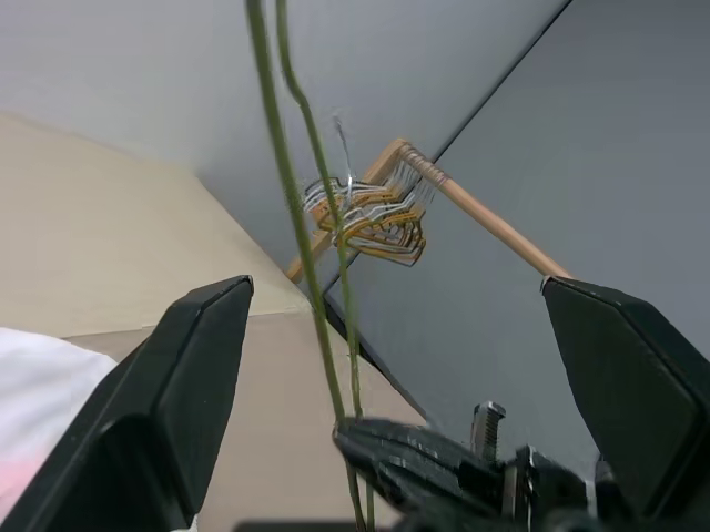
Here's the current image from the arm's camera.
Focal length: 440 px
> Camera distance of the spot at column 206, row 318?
That's 7.7 cm.
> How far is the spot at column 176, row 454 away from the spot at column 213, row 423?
Roughly 1.4 cm.
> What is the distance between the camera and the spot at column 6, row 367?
Depth: 27.6 cm.
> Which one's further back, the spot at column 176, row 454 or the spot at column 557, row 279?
The more distant is the spot at column 557, row 279.
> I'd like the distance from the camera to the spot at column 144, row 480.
6.3 cm from the camera.
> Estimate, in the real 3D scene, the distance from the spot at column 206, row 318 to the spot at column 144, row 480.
It comes to 2.7 cm.
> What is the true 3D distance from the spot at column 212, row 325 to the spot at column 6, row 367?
28.5 cm or so.
